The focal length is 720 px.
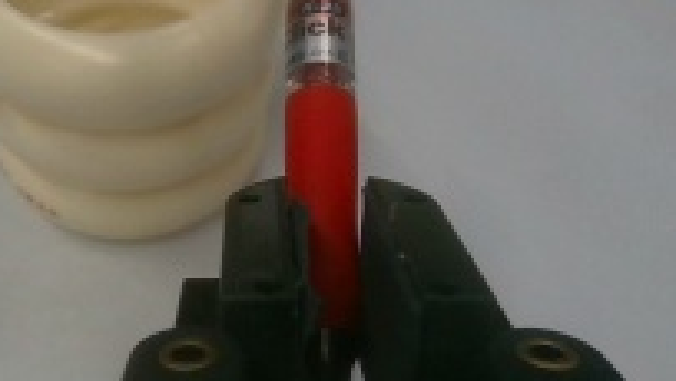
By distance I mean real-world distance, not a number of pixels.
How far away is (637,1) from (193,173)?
266 millimetres

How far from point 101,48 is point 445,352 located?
0.140 meters

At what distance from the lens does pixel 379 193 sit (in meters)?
0.102

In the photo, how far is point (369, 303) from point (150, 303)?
0.172 metres

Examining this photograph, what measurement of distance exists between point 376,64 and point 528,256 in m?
0.108

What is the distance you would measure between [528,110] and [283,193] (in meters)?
0.248

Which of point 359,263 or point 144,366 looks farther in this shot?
point 359,263

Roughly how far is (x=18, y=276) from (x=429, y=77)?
7.62 inches

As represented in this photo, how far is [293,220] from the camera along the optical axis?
3.75 inches

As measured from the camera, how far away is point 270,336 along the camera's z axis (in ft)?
0.252

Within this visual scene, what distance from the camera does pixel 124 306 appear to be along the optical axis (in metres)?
0.245

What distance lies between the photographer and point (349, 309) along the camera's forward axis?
9.5cm

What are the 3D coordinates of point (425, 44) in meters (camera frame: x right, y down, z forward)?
(0.039, -0.067, 0.341)

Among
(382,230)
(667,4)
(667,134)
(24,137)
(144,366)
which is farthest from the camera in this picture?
(667,4)

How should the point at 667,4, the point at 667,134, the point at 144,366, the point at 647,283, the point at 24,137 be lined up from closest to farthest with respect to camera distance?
the point at 144,366 → the point at 24,137 → the point at 647,283 → the point at 667,134 → the point at 667,4

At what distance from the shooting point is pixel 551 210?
303mm

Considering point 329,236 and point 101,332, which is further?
point 101,332

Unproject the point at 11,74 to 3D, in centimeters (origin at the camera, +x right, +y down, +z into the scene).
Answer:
(-8.7, -3.1, 18.4)

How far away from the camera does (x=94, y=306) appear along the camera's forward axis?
0.243 meters

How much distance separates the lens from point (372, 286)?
91mm

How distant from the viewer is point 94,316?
0.241m

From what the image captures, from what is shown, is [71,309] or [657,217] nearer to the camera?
[71,309]

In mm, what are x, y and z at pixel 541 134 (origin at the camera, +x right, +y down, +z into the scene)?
(87, -24, 324)
